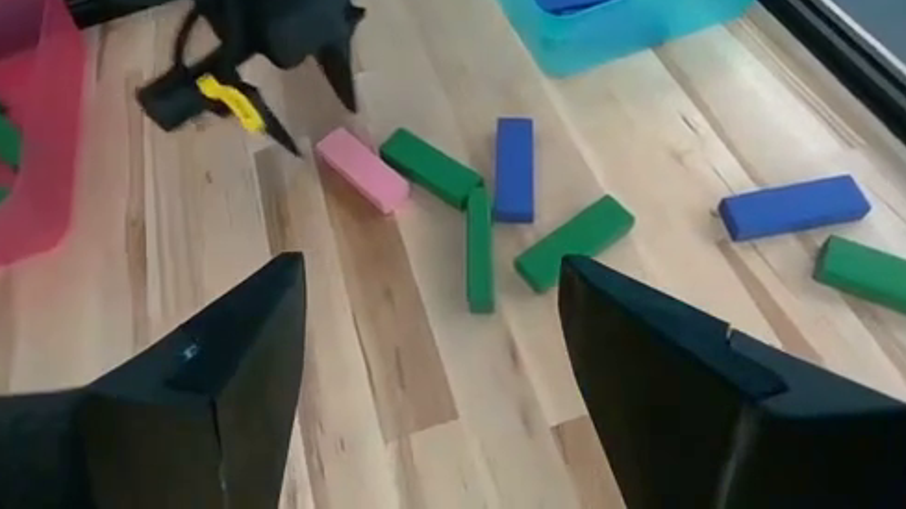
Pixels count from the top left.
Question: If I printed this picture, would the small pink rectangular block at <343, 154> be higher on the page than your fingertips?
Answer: yep

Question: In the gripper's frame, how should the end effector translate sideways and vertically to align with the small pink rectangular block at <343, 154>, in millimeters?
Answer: 48 left / 80 down

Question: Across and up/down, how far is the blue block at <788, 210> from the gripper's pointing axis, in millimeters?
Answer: 219 right / 86 down

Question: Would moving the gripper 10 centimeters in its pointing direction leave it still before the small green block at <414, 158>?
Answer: yep

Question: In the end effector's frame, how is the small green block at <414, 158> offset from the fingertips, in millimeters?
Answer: 1 right / 79 down / 298 forward

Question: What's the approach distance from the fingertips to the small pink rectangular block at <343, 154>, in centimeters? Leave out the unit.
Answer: 30.9

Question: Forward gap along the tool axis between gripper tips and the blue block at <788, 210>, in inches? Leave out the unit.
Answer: 8.9

